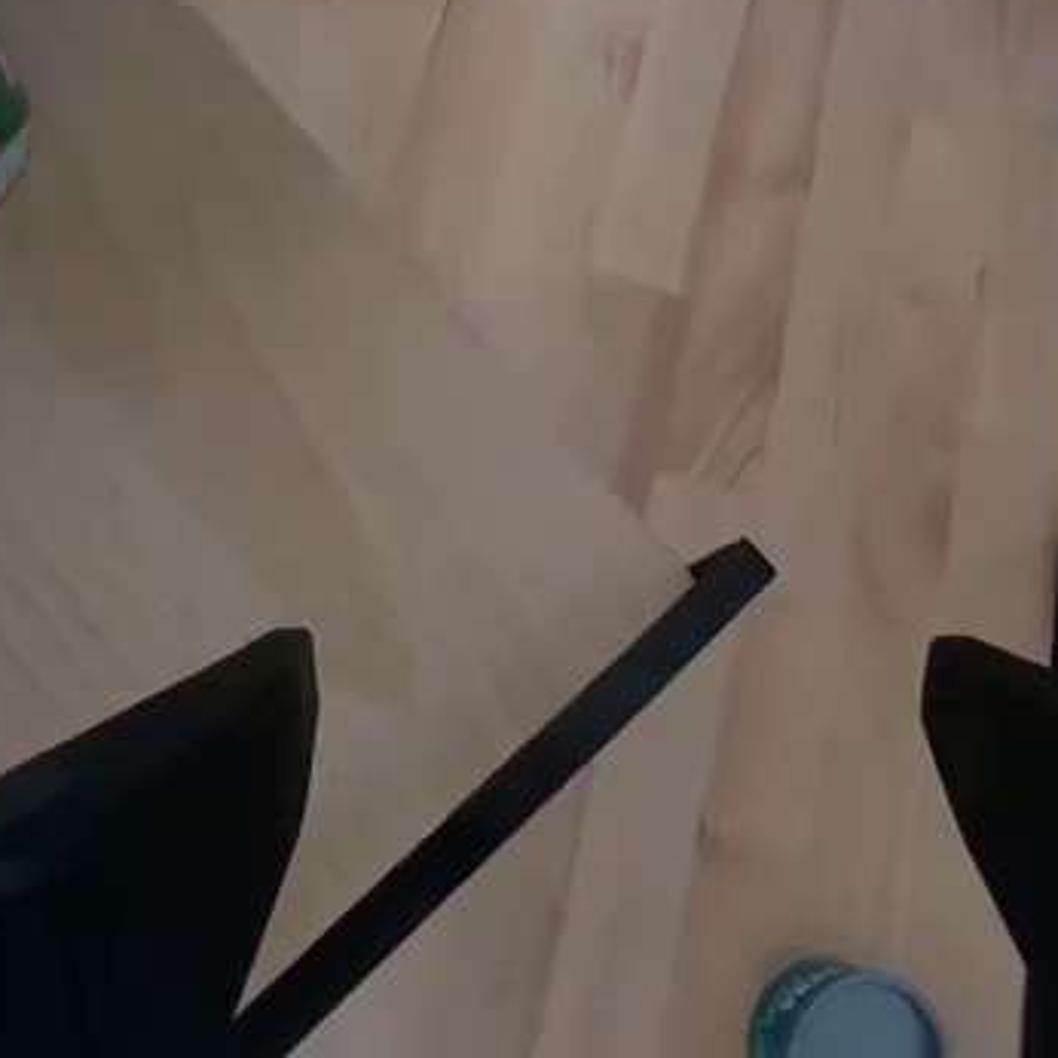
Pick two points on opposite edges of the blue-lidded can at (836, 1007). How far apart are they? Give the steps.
Actual size ≈ 6.1 cm
Edges: (756, 1007), (928, 1007)
Size in the image = 928 - 756 = 172 px
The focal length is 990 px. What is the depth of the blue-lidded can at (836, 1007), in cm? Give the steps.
Depth = focal length × actual size / size in the image = 990 × 6.1 / 172 = 35.1 cm
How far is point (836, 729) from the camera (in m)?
0.406
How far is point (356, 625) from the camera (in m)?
0.223
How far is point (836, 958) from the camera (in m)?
0.381
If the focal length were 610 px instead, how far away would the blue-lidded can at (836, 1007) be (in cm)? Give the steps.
Depth = focal length × actual size / size in the image = 610 × 6.1 / 172 = 21.6 cm
